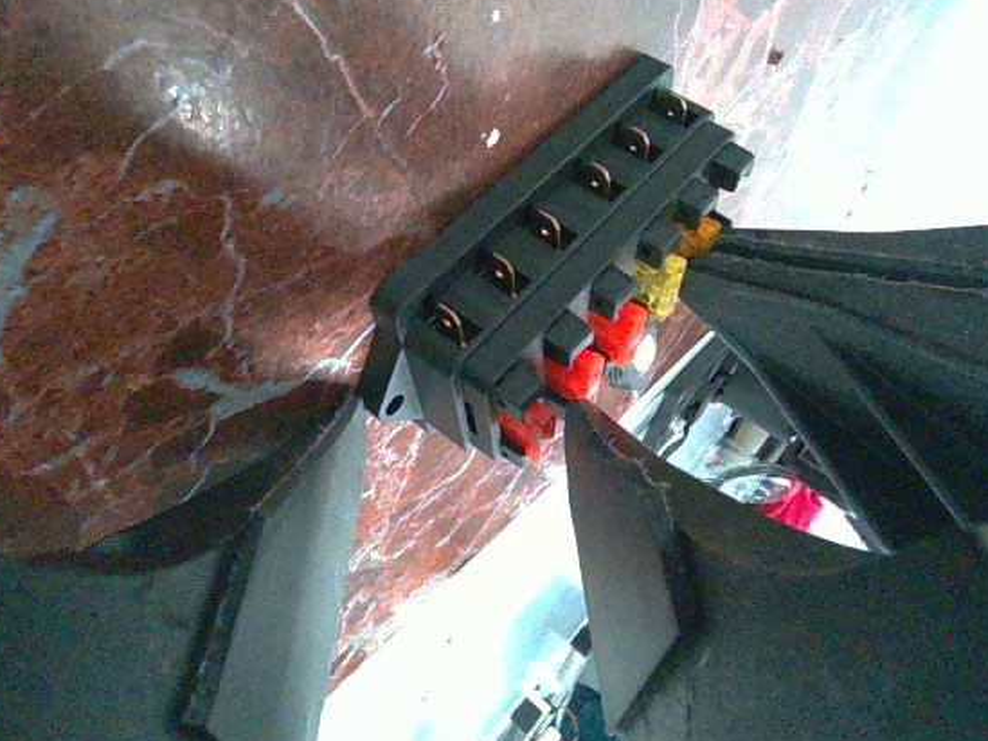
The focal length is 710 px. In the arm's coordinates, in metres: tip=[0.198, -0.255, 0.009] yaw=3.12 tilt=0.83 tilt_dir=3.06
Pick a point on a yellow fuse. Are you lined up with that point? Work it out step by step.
Yellow fuse: pixel (657, 285)
Spot straight below the gripper: (437, 403)
Gap right in the picture ≈ 0.050 m
Gap up in the picture ≈ 0.011 m
Picture right, in the arm's axes = (cos(yaw), sin(yaw)) = (cos(3.12), sin(3.12)) = (-1.000, 0.022)
Picture up, in the arm's axes = (-sin(yaw), cos(yaw)) = (-0.022, -1.000)
Move = gap right × picture right + gap up × picture up = 0.050 × (-1.000, 0.022) + 0.011 × (-0.022, -1.000) = (-0.050, -0.010) m
New position = tip + move = (0.198, -0.255) + (-0.050, -0.010) = (0.148, -0.265) m
Length of the move = √((-0.050)² + (-0.010)²) = 0.051 m
Lined up (within 0.02 m)? 0.051 ≥ 0.02, so no
